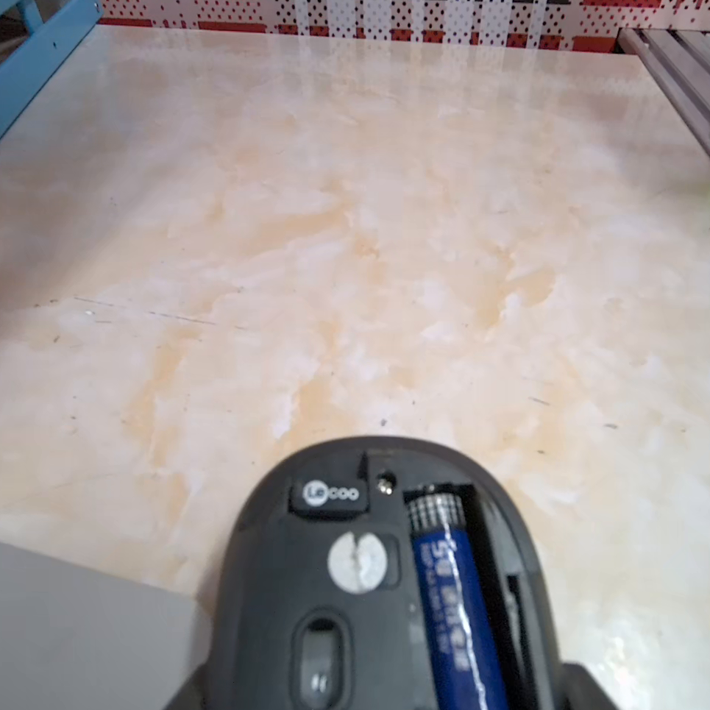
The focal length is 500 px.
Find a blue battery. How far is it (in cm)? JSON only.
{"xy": [469, 686], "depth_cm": 7.7}
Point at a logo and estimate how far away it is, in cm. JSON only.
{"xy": [317, 492], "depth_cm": 9.2}
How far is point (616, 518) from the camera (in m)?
0.128
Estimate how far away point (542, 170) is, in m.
0.259
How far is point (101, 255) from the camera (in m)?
0.201
